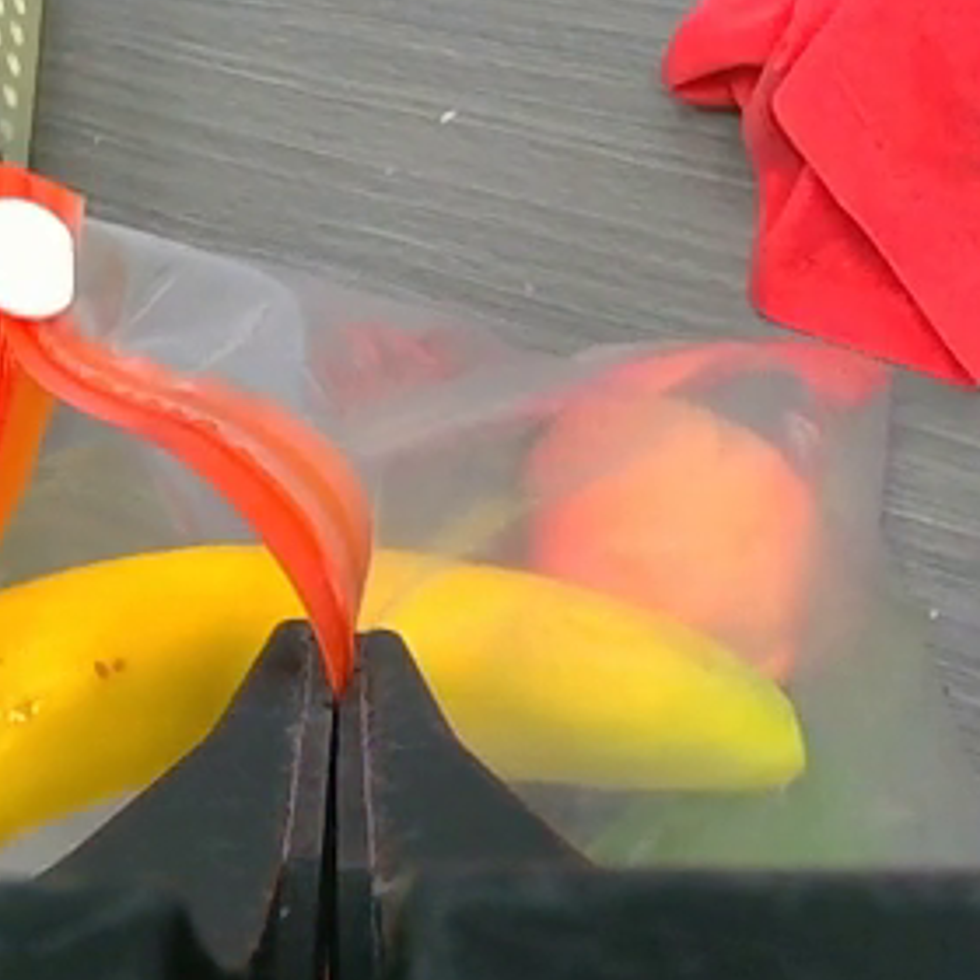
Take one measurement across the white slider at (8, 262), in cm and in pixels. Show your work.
True size ≈ 1.5 cm
Edge pixels: (8, 197), (8, 313)
Size in the image = 313 - 197 = 116 px
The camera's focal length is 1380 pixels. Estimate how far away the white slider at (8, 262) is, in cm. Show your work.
Depth = focal length · true size / size in the image = 1380 · 1.5 / 116 = 17.8 cm
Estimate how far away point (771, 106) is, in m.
0.362
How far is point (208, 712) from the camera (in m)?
0.178
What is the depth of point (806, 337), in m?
0.398
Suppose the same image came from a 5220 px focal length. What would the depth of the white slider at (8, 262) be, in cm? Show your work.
Depth = focal length · true size / size in the image = 5220 · 1.5 / 116 = 67.5 cm
